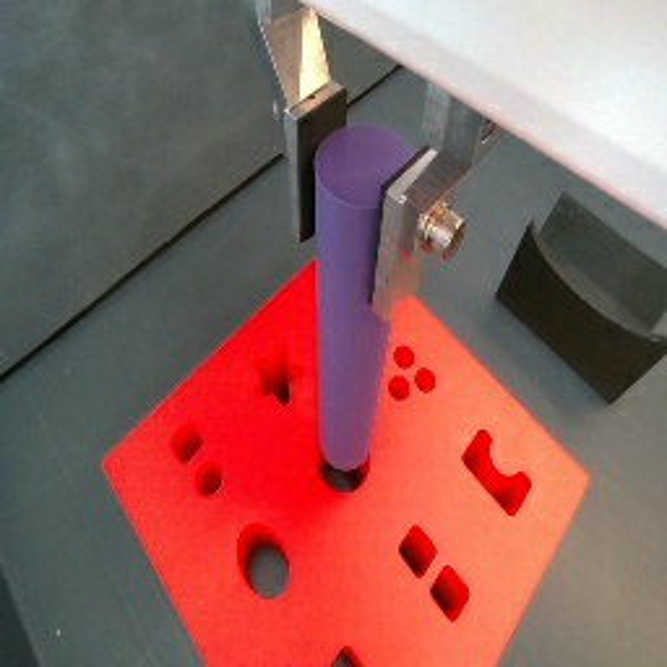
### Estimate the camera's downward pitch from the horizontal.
57 degrees

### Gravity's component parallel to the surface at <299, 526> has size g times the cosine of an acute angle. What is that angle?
89 degrees

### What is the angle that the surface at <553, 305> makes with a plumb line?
0 degrees

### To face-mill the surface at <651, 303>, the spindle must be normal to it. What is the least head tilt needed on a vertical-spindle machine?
43 degrees

